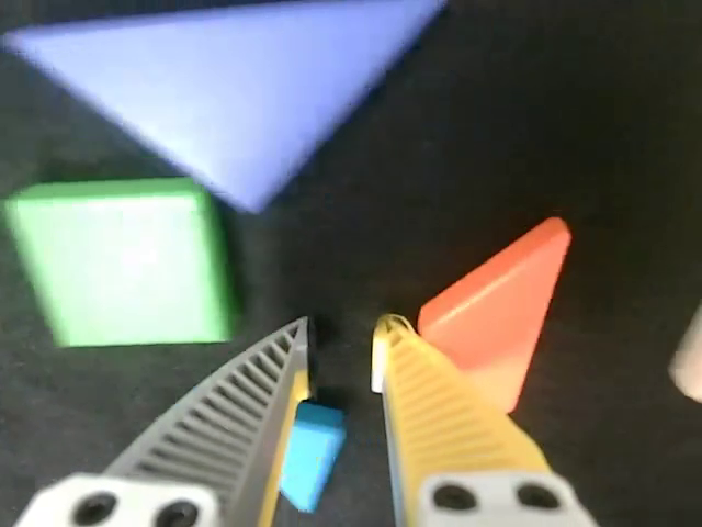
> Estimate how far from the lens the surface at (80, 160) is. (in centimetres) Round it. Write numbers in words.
eleven centimetres
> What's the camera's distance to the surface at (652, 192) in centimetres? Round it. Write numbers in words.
eleven centimetres
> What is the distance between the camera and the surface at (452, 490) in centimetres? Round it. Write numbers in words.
seven centimetres
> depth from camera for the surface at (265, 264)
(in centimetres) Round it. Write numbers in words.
twelve centimetres
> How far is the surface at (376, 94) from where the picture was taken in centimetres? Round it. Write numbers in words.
ten centimetres
